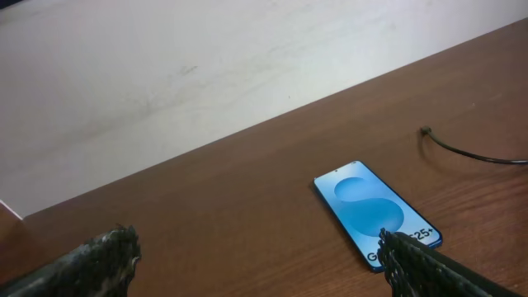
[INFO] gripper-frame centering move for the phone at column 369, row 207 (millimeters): right 120 / down 122
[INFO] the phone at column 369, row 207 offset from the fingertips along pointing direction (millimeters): 175
